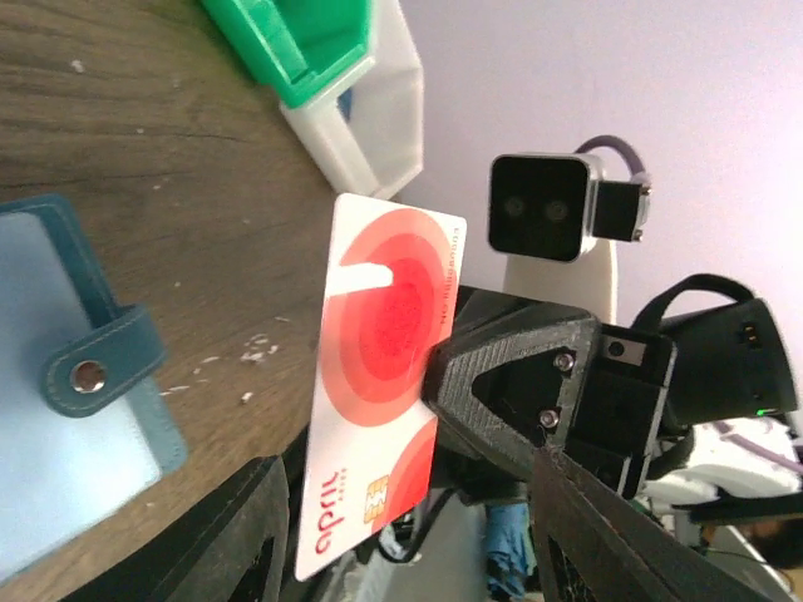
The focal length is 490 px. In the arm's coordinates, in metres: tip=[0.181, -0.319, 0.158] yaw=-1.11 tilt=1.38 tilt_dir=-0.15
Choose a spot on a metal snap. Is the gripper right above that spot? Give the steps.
Metal snap: at (88, 376)
Where the gripper would land: (308, 490)
Gap right in the picture ≈ 0.002 m
Gap up in the picture ≈ 0.036 m
Picture right, in the arm's axes = (cos(yaw), sin(yaw)) = (cos(-1.11), sin(-1.11)) = (0.445, -0.896)
Picture up, in the arm's axes = (-sin(yaw), cos(yaw)) = (0.896, 0.445)
Move = gap right × picture right + gap up × picture up = 0.002 × (0.445, -0.896) + 0.036 × (0.896, 0.445) = (0.033, 0.014) m
Goal = tip + move = (0.181, -0.319) + (0.033, 0.014) = (0.214, -0.305) m
Length of the move = √(0.033² + 0.014²) = 0.036 m
Lined up (within 0.02 m)? 0.036 ≥ 0.02, so no
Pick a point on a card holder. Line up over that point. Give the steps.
Card holder: at (90, 438)
Where the gripper would land: (308, 490)
Gap right in the picture ≈ 0.015 m, ignoring height (the point only appears left of the landing spot because of the viewpoint)
Gap up in the picture ≈ 0.022 m
Picture right, in the arm's axes = (cos(yaw), sin(yaw)) = (cos(-1.11), sin(-1.11)) = (0.445, -0.896)
Picture up, in the arm's axes = (-sin(yaw), cos(yaw)) = (0.896, 0.445)
Move = gap right × picture right + gap up × picture up = 0.015 × (0.445, -0.896) + 0.022 × (0.896, 0.445) = (0.026, -0.004) m
Goal = tip + move = (0.181, -0.319) + (0.026, -0.004) = (0.207, -0.323) m
Length of the move = √(0.026² + (-0.004)²) = 0.026 m
Lined up before the move (within 0.02 m)? 0.026 ≥ 0.02, so no
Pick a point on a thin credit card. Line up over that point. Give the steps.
Thin credit card: at (394, 253)
Where the gripper would land: (308, 490)
Gap right in the picture ≈ -0.008 m, ignoring height (the point only appears right of the landing spot because of the viewpoint)
Gap up in the picture ≈ 0.050 m
Picture right, in the arm's axes = (cos(yaw), sin(yaw)) = (cos(-1.11), sin(-1.11)) = (0.445, -0.896)
Picture up, in the arm's axes = (-sin(yaw), cos(yaw)) = (0.896, 0.445)
Move = gap right × picture right + gap up × picture up = -0.008 × (0.445, -0.896) + 0.050 × (0.896, 0.445) = (0.041, 0.029) m
Goal = tip + move = (0.181, -0.319) + (0.041, 0.029) = (0.222, -0.290) m
Length of the move = √(0.041² + 0.029²) = 0.050 m
Lined up before the move (within 0.02 m)? 0.050 ≥ 0.02, so no
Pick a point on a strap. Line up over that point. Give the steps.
Strap: at (123, 350)
Where the gripper would land: (308, 490)
Gap right in the picture ≈ 0.010 m, ignoring height (the point only appears left of the landing spot because of the viewpoint)
Gap up in the picture ≈ 0.047 m
Picture right, in the arm's axes = (cos(yaw), sin(yaw)) = (cos(-1.11), sin(-1.11)) = (0.445, -0.896)
Picture up, in the arm's axes = (-sin(yaw), cos(yaw)) = (0.896, 0.445)
Move = gap right × picture right + gap up × picture up = 0.010 × (0.445, -0.896) + 0.047 × (0.896, 0.445) = (0.047, 0.012) m
Goal = tip + move = (0.181, -0.319) + (0.047, 0.012) = (0.228, -0.307) m
Length of the move = √(0.047² + 0.012²) = 0.049 m
Lined up before the move (within 0.02 m)? 0.049 ≥ 0.02, so no
